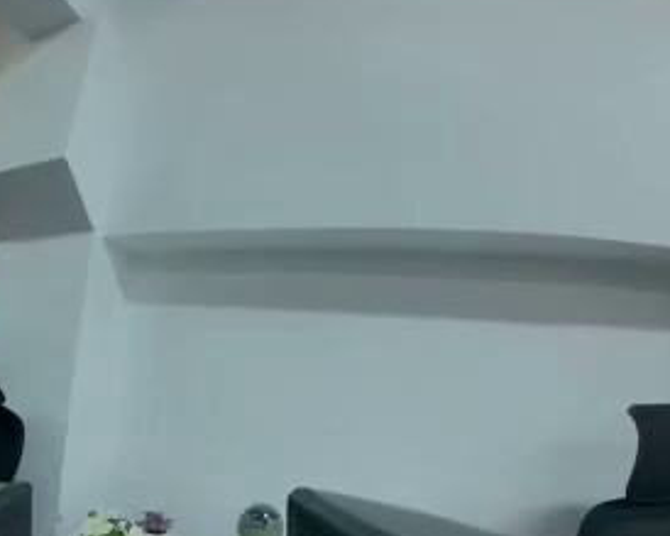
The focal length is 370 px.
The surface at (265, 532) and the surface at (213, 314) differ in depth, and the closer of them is the surface at (265, 532).
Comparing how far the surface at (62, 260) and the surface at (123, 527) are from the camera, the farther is the surface at (62, 260).
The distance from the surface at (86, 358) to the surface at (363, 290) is 68.5 cm.
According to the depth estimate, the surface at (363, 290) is 92.0 cm from the camera.
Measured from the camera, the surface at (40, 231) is 76.1 cm away.
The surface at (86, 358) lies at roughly 71.3 cm from the camera.
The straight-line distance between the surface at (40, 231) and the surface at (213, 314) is 53.0 cm.
